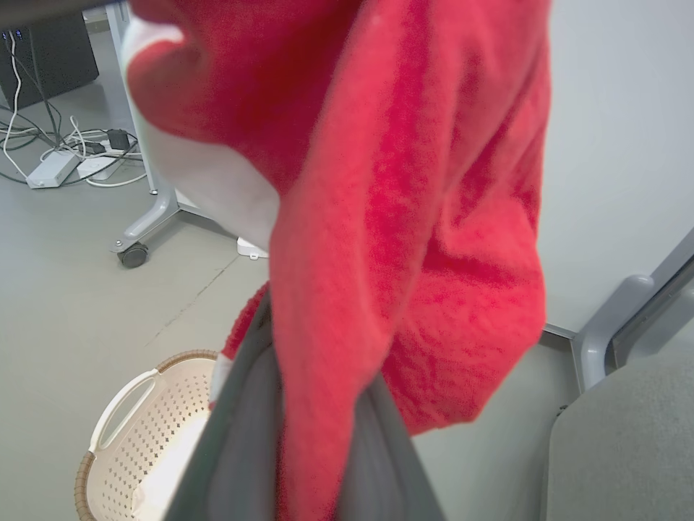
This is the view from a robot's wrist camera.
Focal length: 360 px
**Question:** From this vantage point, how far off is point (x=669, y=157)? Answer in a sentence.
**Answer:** The estimated depth of point (x=669, y=157) from the camera is 47 centimetres.

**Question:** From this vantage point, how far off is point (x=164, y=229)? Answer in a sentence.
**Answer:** The estimated depth of point (x=164, y=229) from the camera is 87 centimetres.

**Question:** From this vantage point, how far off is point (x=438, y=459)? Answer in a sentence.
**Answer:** The estimated depth of point (x=438, y=459) from the camera is 56 centimetres.

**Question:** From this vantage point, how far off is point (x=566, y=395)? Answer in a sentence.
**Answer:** The estimated depth of point (x=566, y=395) from the camera is 68 centimetres.

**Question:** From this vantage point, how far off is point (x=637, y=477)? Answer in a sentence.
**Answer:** The estimated depth of point (x=637, y=477) from the camera is 32 centimetres.

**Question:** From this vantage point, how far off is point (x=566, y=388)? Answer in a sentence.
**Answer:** The estimated depth of point (x=566, y=388) from the camera is 70 centimetres.

